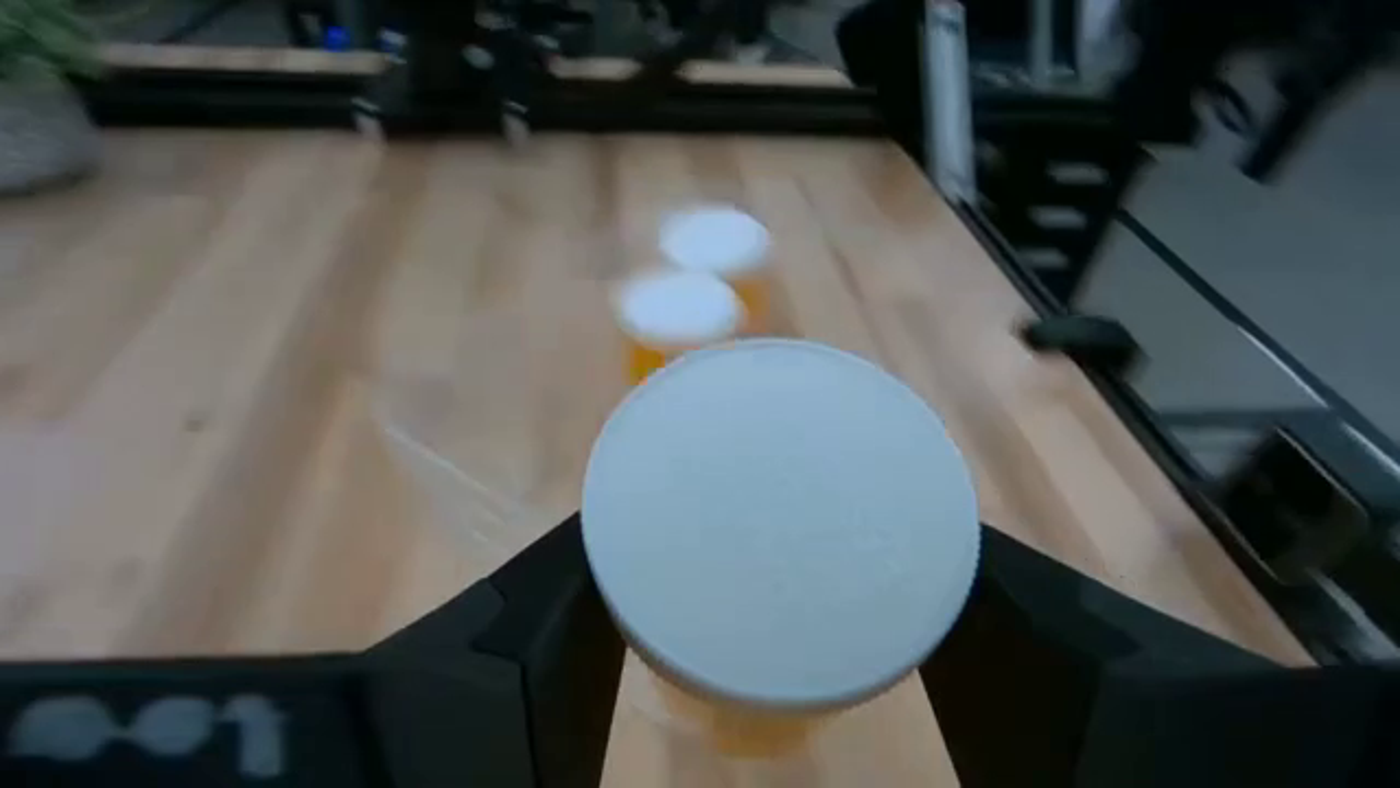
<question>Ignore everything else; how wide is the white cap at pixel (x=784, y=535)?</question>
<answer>4.4 cm.</answer>
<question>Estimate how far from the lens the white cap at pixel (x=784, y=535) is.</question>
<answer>7.9 cm.</answer>
